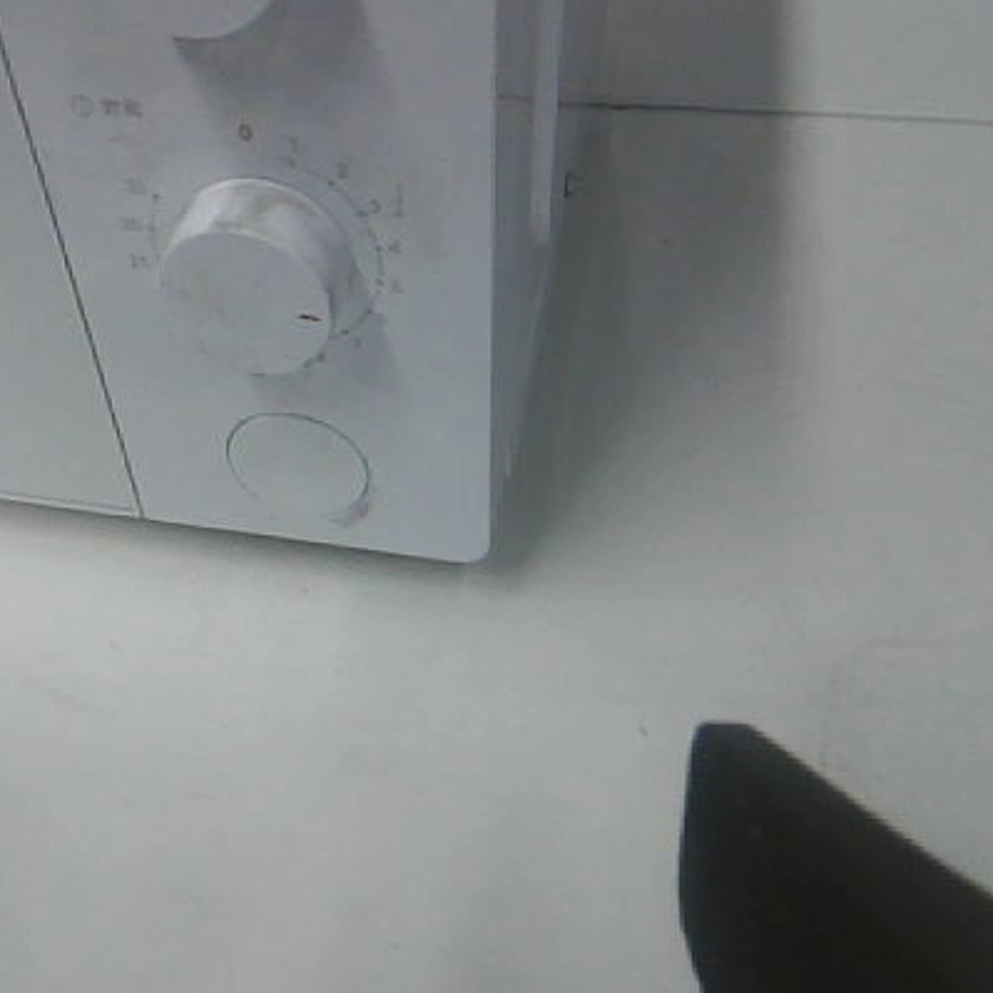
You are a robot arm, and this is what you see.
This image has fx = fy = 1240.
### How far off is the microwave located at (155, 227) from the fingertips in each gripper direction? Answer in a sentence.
The TCP reaches the microwave after a tool-frame translation of 3.3 centimetres left, 3.0 centimetres up and 16.0 centimetres forward.

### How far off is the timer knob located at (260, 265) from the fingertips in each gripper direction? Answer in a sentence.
The TCP reaches the timer knob located at (260, 265) after a tool-frame translation of 1.0 centimetres left, 2.7 centimetres up and 13.6 centimetres forward.

